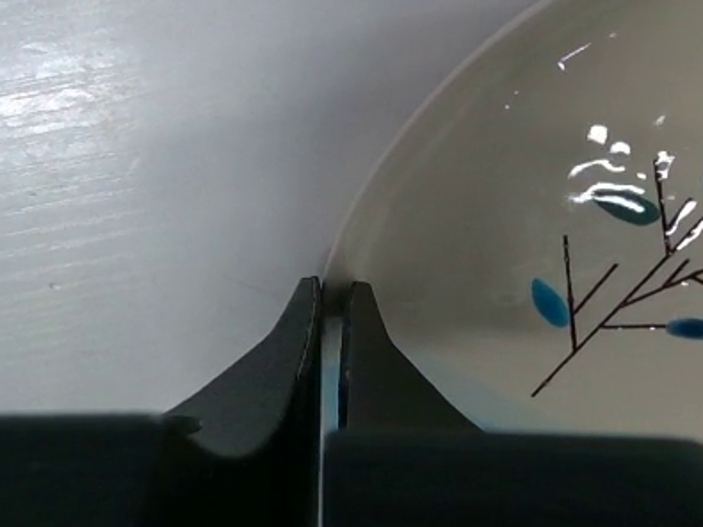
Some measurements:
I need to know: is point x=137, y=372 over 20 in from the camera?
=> No
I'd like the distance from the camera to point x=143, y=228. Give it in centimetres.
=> 13.5 cm.
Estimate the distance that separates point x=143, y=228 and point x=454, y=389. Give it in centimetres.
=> They're about 7.0 cm apart.
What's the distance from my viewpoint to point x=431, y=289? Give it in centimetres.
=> The depth is 13.6 cm.
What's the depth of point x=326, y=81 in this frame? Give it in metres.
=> Maybe 0.123 m.
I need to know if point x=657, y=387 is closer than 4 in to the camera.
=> No
